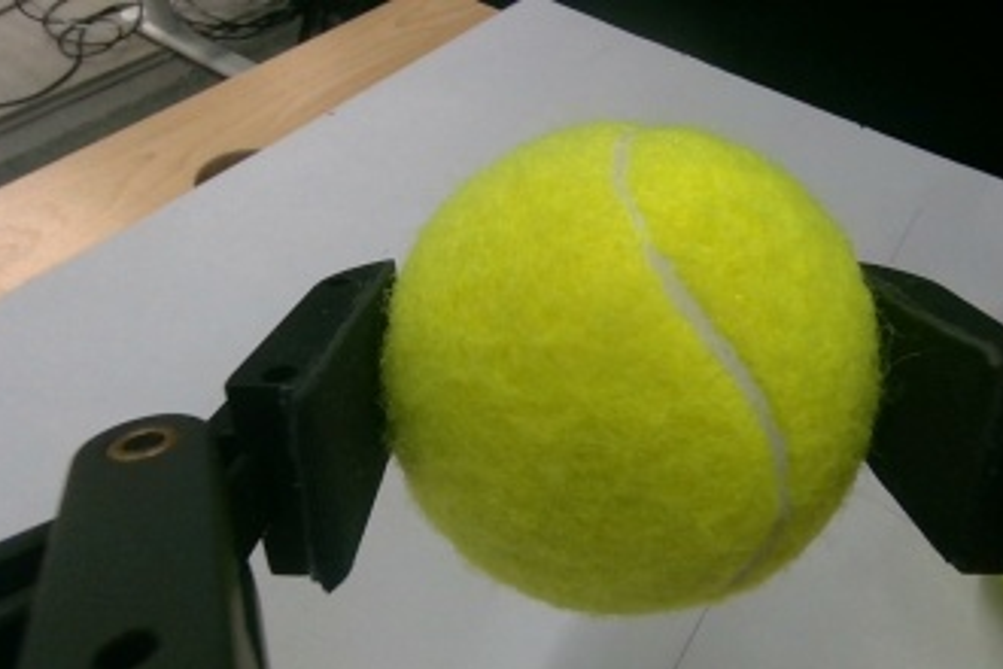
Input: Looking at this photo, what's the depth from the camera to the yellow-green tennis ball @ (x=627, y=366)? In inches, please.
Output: 2.9 in
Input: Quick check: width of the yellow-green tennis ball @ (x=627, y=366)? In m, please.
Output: 0.067 m
